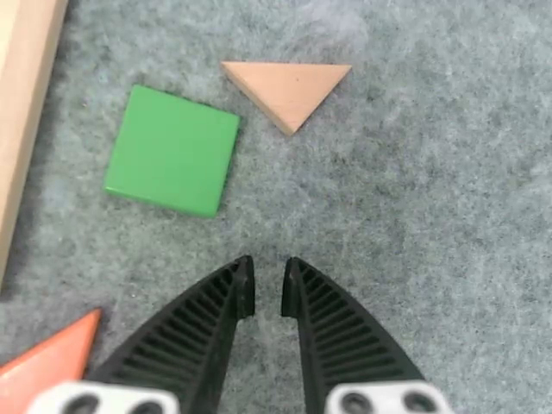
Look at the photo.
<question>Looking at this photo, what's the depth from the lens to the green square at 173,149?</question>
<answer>4.7 inches</answer>
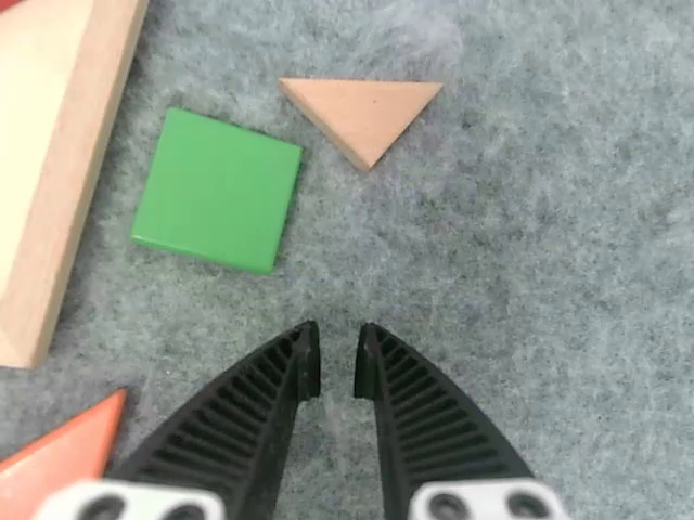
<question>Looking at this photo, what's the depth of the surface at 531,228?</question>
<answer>6.0 inches</answer>
